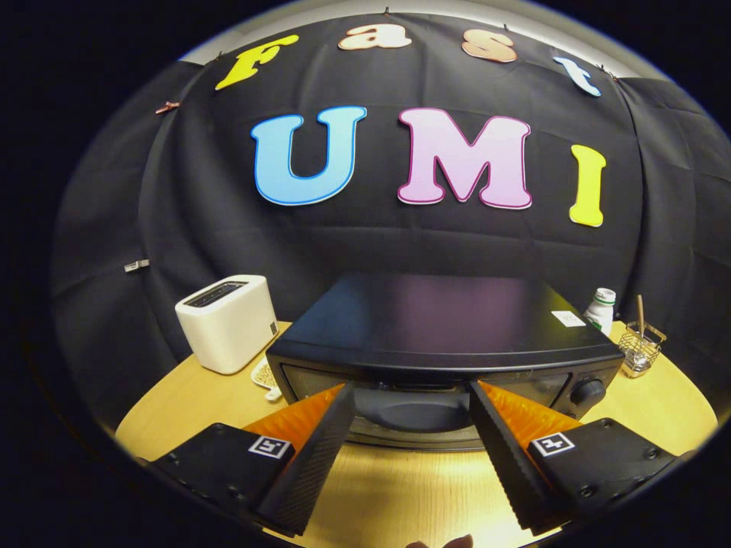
Find the depth of the white toaster @ (227, 323). About 41.0 cm.
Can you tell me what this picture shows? A two-fingered gripper faces a black oven on a wooden table, with a white toaster to its left, a bottle and a wire basket to its right, and colourful letters on a black cloth behind.
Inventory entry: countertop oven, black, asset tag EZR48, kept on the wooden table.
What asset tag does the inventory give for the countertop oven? EZR48
Camera-to-point @ (264, 376) range? About 40.9 cm.
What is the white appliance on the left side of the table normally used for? Toasting bread
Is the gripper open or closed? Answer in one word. Open
